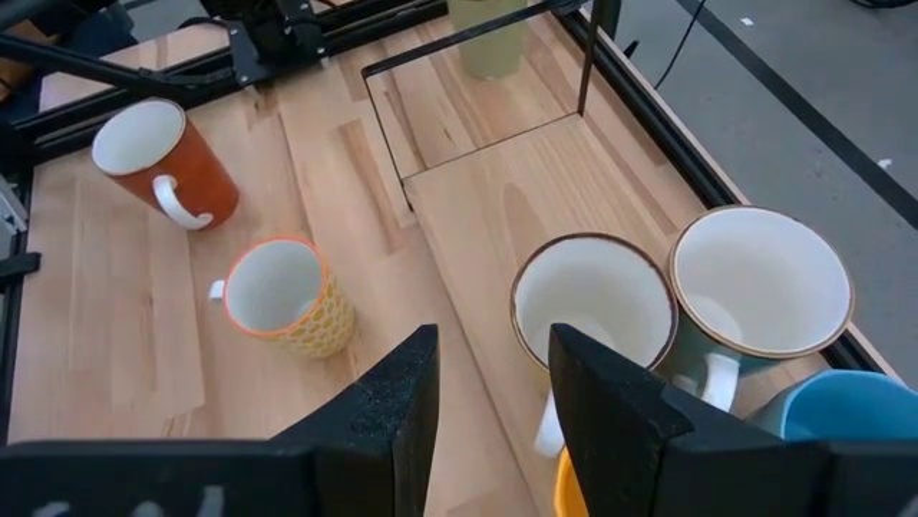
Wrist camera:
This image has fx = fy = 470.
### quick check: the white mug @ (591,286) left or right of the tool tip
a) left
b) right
b) right

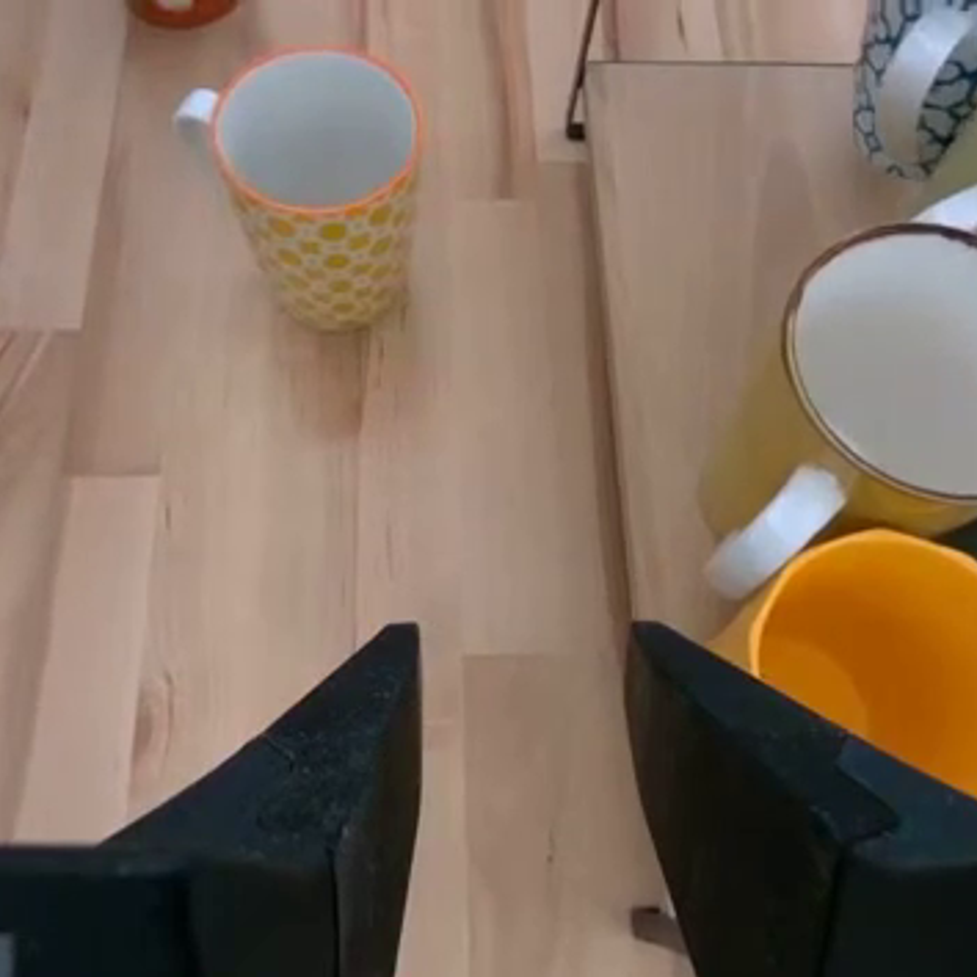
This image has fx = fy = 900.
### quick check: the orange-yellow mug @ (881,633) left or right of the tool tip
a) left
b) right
b) right

